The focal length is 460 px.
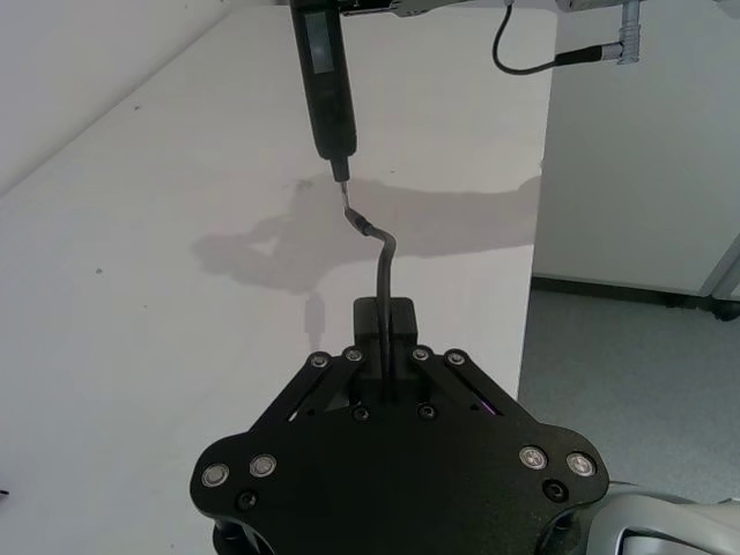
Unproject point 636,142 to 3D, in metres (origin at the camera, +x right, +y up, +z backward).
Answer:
(0.617, 0.315, -1.039)

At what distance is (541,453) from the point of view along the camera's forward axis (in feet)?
0.366

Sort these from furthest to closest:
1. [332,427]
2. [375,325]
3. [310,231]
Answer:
[310,231] → [375,325] → [332,427]

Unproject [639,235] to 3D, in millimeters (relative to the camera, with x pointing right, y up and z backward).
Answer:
(723, 118, -1204)

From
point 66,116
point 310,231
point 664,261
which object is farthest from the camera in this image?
point 664,261

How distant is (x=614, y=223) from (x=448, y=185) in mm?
918

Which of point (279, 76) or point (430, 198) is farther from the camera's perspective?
point (279, 76)

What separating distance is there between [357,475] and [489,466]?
32 millimetres

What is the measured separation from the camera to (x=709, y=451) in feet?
3.568

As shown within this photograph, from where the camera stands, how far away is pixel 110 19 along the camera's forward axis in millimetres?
629

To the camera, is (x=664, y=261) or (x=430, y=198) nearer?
(x=430, y=198)

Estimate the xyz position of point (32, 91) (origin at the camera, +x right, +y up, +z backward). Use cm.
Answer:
(-39.4, 22.0, -52.8)

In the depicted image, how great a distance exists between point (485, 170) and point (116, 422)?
416mm

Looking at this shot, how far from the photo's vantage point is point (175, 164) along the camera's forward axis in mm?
536

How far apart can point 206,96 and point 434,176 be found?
0.374 metres

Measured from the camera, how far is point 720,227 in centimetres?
112.5

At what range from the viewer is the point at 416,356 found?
6.02 inches

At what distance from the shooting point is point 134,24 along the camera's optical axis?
0.674 m

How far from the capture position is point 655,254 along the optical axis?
1.236 meters

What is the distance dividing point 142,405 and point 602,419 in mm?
1153

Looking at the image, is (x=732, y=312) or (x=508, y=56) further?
(x=732, y=312)

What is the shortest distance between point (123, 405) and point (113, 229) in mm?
211

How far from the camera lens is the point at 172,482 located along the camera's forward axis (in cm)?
28.9
